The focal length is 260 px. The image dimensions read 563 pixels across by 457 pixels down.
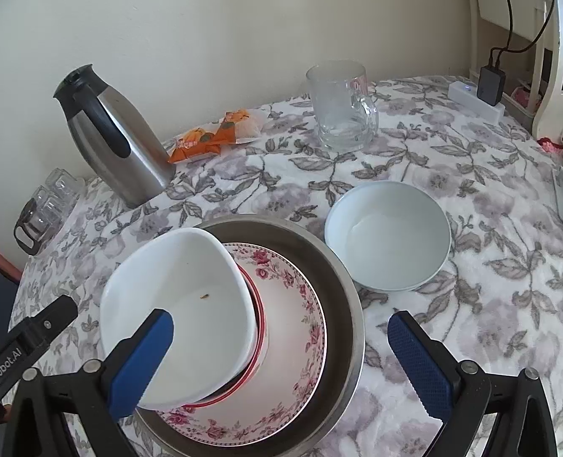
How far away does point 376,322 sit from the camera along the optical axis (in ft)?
0.70

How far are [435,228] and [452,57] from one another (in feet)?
1.79

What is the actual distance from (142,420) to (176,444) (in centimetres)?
4.0

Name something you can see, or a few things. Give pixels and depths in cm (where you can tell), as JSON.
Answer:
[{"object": "steel basin", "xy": [340, 288], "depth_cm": 18.7}, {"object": "separate bowl", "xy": [387, 237], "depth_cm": 24.0}, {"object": "floral plate", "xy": [295, 309], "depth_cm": 20.8}, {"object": "tilted white bowl", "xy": [185, 309]}, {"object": "glass mug", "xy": [340, 106]}]

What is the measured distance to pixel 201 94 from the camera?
0.49 metres

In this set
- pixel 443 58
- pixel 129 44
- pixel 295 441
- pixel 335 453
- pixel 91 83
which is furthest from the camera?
pixel 443 58

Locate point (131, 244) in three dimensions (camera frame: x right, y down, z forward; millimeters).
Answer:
(-239, 24, 364)

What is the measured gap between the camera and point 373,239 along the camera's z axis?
0.794 ft

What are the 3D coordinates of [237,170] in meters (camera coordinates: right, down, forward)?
(-0.065, -0.087, 0.379)

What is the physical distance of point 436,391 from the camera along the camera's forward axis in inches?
2.37

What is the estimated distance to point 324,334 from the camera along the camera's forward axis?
172 millimetres

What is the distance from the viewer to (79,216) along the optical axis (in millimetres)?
491

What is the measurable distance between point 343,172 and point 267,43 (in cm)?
33.4

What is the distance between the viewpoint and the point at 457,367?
2.39 inches

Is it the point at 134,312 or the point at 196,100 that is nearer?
the point at 134,312

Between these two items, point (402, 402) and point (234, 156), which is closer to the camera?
point (402, 402)

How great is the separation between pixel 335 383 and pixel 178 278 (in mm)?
132

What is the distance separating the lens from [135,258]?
160mm
